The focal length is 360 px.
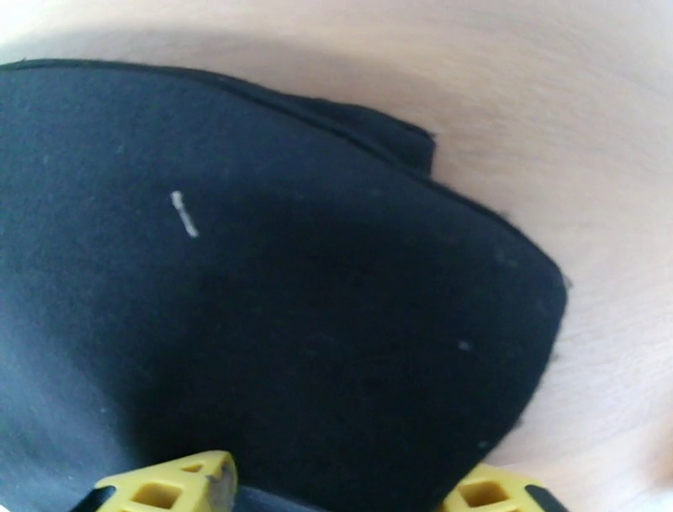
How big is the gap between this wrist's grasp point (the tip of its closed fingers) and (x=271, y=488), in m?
0.020

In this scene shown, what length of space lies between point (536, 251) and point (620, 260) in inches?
1.32

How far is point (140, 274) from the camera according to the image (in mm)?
73

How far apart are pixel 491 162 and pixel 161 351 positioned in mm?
86

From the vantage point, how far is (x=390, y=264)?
7.1cm

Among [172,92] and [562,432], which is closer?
[172,92]

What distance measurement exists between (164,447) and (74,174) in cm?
7.7

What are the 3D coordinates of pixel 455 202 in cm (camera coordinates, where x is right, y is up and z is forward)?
(2.6, 1.6, 6.7)

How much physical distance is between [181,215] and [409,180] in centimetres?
4.8

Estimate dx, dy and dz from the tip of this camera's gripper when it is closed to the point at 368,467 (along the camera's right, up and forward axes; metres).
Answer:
(0.008, 0.003, -0.013)

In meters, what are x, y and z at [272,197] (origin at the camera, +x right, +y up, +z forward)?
(-0.011, 0.016, 0.069)

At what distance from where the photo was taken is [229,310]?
0.074 m

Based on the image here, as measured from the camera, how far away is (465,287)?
2.78 inches

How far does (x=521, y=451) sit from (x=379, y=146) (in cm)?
9.5

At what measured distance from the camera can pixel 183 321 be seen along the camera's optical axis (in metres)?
0.075

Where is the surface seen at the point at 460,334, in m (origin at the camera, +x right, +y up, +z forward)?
(0.029, -0.012, 0.072)

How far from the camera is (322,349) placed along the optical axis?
75 millimetres

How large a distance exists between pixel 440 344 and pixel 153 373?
68mm

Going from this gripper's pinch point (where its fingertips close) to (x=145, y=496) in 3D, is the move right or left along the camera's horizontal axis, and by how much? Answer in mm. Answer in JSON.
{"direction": "left", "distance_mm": 43}

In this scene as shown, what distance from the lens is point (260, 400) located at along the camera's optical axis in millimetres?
77

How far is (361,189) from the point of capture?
6.7cm

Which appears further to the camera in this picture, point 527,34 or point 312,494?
point 312,494

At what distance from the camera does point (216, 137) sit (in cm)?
6.6
